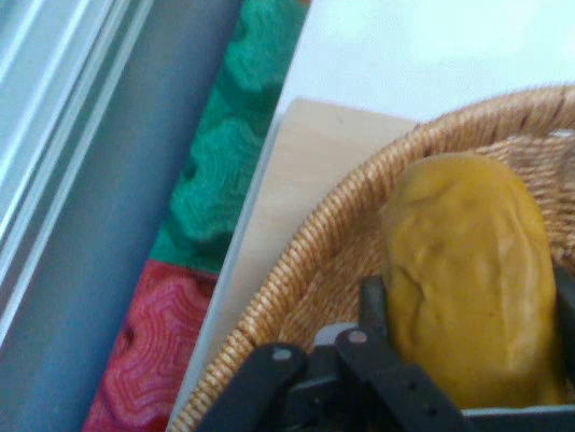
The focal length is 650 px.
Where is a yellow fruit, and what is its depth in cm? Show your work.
Location: (467, 268)
Endpoints: (388, 291), (553, 273)
Size in pixels = √((553 - 388)² + (291 - 273)²) = 166 px
True size ≈ 4.1 cm
Depth = focal length × true size / size in pixels = 650 × 4.1 / 166 = 16.1 cm
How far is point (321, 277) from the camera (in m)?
0.251
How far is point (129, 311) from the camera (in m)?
0.554
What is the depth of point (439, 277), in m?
0.160
